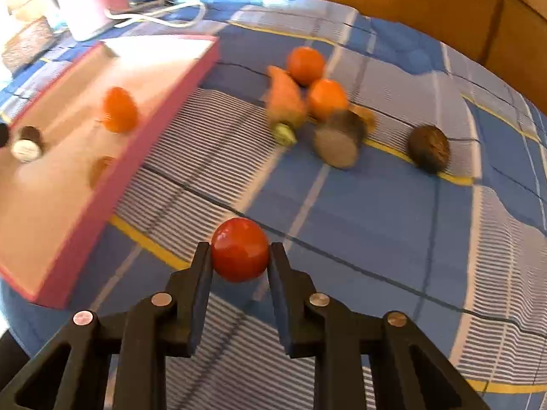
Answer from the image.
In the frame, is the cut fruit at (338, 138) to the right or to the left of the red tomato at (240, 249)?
Right
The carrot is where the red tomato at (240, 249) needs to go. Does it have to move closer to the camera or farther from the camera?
Farther
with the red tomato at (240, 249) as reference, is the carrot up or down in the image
Up
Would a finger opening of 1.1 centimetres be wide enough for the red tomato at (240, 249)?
Nope
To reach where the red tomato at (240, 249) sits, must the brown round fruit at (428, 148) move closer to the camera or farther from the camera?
Closer
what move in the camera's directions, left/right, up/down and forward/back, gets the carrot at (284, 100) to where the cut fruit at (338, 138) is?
3.2 centimetres to the right, 3.3 centimetres down, 2.8 centimetres back
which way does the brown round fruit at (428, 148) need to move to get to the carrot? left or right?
Left
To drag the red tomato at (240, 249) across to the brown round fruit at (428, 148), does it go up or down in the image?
Up
